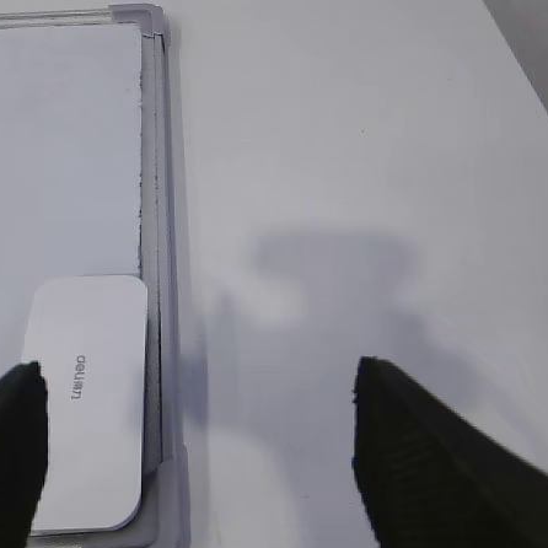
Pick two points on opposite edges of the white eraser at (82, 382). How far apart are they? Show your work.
Real size ~ 13.0 cm
Edge pixels: (77, 533), (86, 277)
Size in pixels = sqrt((86 - 77)**2 + (533 - 277)**2) = 256 px
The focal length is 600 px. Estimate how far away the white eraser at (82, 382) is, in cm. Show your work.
Depth = focal length * real size / size in pixels = 600 * 13.0 / 256 = 30.5 cm
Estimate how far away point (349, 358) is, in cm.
33.7
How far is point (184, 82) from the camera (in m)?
0.488
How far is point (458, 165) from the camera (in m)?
0.425
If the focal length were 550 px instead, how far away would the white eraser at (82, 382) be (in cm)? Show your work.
Depth = focal length * real size / size in pixels = 550 * 13.0 / 256 = 27.9 cm
